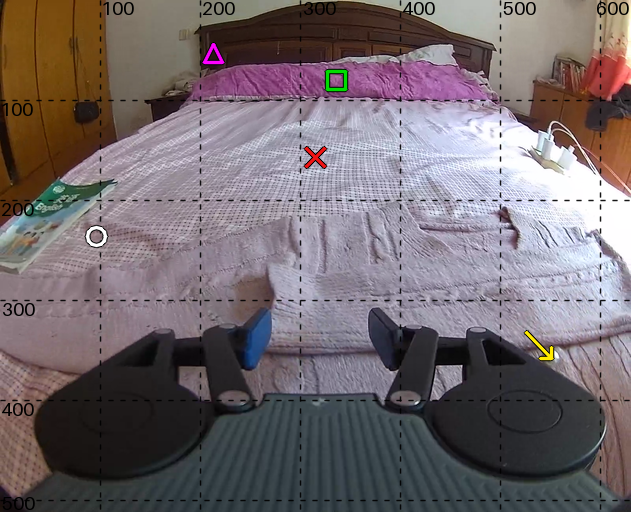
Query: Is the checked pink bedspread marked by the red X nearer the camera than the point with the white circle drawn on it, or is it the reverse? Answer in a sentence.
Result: Depth-wise, of the checked pink bedspread marked by the red X and the point with the white circle drawn on it, the nearer is the point with the white circle drawn on it.
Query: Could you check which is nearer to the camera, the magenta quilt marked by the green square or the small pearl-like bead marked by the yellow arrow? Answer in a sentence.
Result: Out of the magenta quilt marked by the green square and the small pearl-like bead marked by the yellow arrow, closest to the camera is the small pearl-like bead.
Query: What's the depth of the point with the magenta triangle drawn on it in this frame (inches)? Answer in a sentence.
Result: The estimated depth of the point with the magenta triangle drawn on it from the camera is 65.8 inches.
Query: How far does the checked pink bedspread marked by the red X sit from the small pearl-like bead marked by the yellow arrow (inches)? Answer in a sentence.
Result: The estimated distance from the checked pink bedspread marked by the red X to the small pearl-like bead marked by the yellow arrow is 18.7 inches.
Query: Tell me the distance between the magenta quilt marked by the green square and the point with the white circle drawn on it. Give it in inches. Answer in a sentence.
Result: The straight-line distance between the magenta quilt marked by the green square and the point with the white circle drawn on it is 51.4 inches.
